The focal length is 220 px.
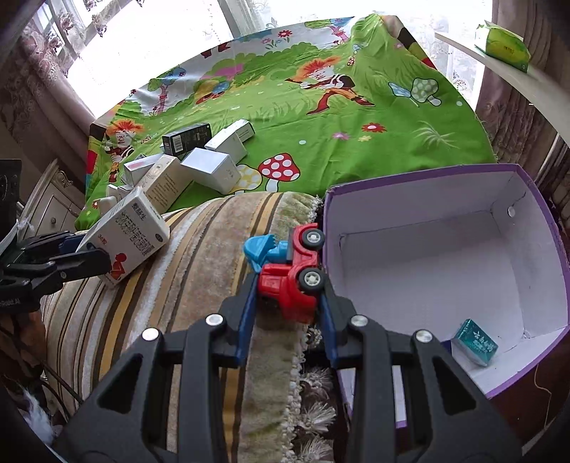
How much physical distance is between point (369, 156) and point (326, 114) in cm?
12.8

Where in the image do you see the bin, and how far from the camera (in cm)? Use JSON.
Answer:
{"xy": [445, 249], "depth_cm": 25.9}

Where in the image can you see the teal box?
(474, 342)

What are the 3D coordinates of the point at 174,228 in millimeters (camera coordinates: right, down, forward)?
(-95, 6, 165)

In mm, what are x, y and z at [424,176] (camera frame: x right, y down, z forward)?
(154, -50, 211)

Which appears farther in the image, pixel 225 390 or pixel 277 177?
pixel 277 177

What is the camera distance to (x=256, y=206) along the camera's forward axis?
7.31 inches

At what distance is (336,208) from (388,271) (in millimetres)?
118

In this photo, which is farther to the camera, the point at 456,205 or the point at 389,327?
the point at 456,205

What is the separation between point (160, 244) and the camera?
0.446ft

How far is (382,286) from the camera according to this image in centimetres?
26.4

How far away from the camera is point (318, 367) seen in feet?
0.468

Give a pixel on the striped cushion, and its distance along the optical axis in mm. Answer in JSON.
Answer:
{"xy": [200, 256], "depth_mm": 138}

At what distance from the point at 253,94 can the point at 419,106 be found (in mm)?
367

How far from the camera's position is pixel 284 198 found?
0.206m

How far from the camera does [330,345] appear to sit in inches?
2.94

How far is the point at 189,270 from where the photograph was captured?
0.130m

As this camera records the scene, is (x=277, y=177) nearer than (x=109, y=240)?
No

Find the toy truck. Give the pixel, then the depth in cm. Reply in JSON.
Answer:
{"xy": [292, 271], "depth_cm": 10.9}

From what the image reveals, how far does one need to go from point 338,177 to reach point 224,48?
25.30 inches

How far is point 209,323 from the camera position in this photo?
75mm
